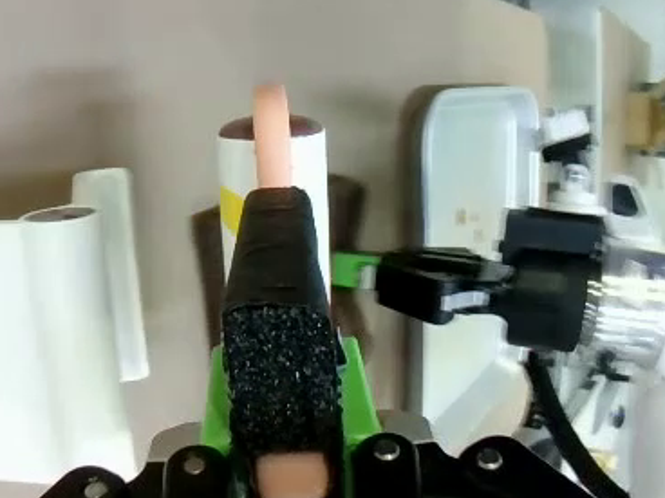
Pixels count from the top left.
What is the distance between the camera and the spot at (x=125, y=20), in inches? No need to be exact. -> about 12 in
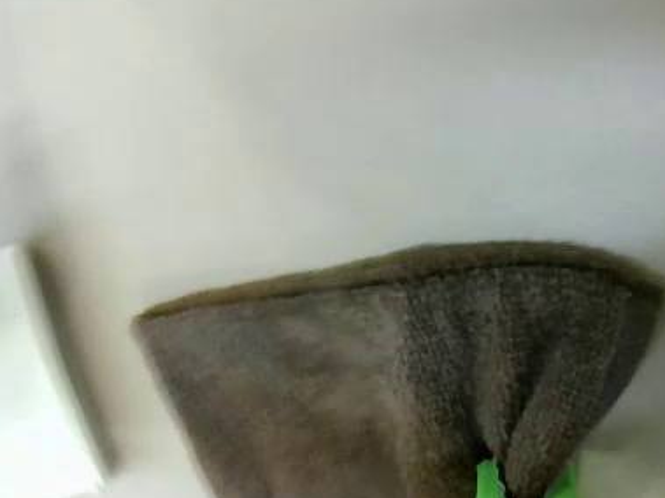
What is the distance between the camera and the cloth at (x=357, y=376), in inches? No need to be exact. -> about 6 in
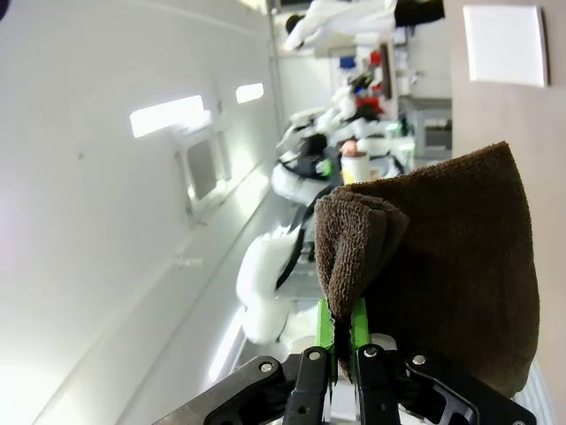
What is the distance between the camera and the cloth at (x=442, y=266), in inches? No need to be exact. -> about 5 in
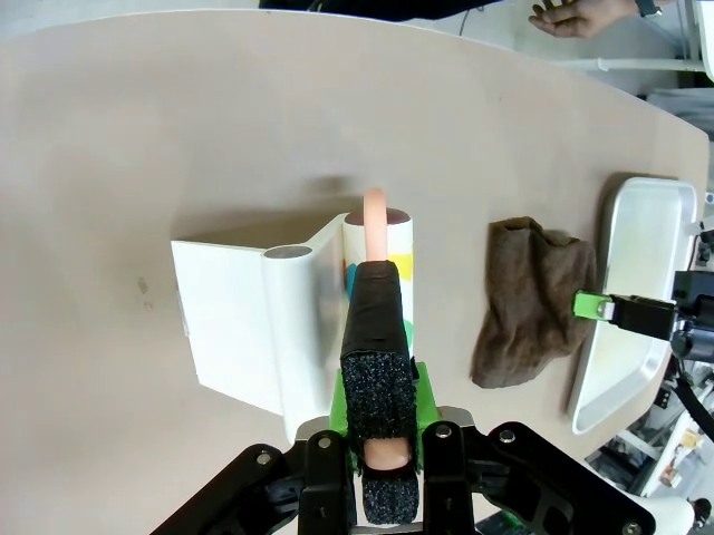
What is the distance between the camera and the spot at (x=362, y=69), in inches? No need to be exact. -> about 10 in
